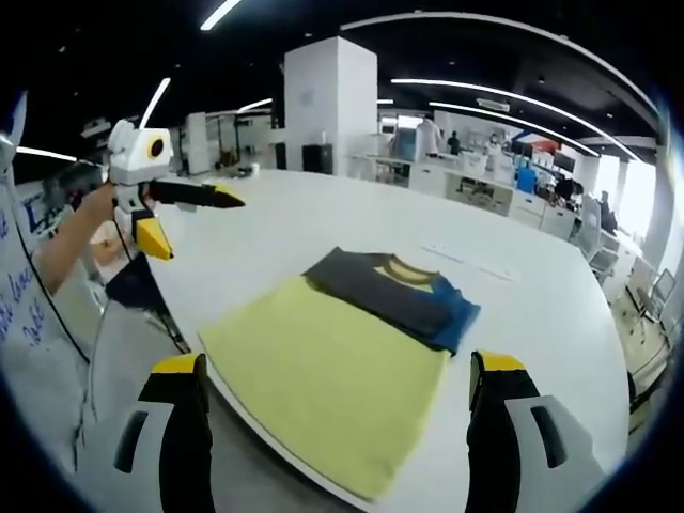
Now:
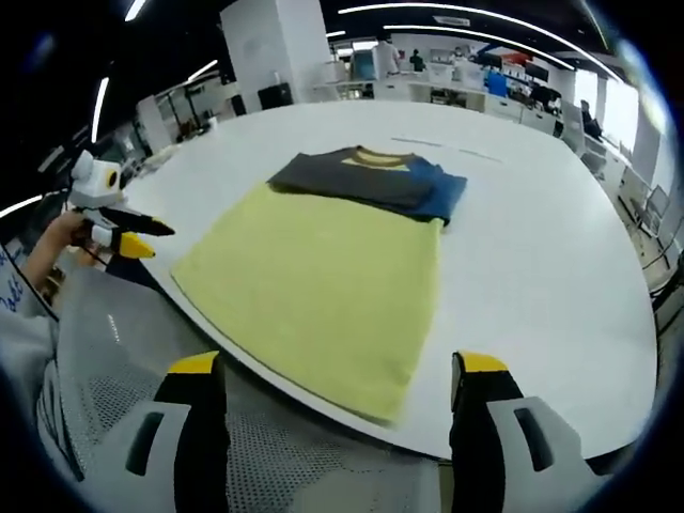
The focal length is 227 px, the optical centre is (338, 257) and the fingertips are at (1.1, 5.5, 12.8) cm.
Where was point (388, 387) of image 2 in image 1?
[377, 476]
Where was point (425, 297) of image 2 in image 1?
[420, 419]
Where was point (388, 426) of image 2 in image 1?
[371, 503]
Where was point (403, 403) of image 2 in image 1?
[386, 489]
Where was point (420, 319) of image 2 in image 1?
[412, 434]
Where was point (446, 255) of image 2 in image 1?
[445, 386]
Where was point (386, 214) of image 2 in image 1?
[403, 336]
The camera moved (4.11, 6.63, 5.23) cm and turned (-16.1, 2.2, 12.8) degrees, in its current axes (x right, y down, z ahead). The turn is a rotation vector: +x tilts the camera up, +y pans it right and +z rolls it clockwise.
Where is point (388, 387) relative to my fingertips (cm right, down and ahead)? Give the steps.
In image 1: (377, 476)
Lens distortion: too large to triangulate
Estimated depth ≈ 16.4 cm
Right of the camera ≈ 4.2 cm
Down from the camera ≈ 10.9 cm
Offset = (right, down, depth) - fingertips = (4.2, 10.9, 16.4) - (1.1, 5.5, 12.8) = (3.1, 5.4, 3.6) cm
Between the fingers? no
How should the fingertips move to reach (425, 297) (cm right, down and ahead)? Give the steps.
In image 1: (420, 419)
Lens distortion: too large to triangulate
Estimated depth ≈ 21.4 cm
Right of the camera ≈ 8.8 cm
Down from the camera ≈ 4.0 cm
Offset = (right, down, depth) - fingertips = (8.8, 4.0, 21.4) - (1.1, 5.5, 12.8) = (7.7, -1.5, 8.6) cm
Between the fingers? no
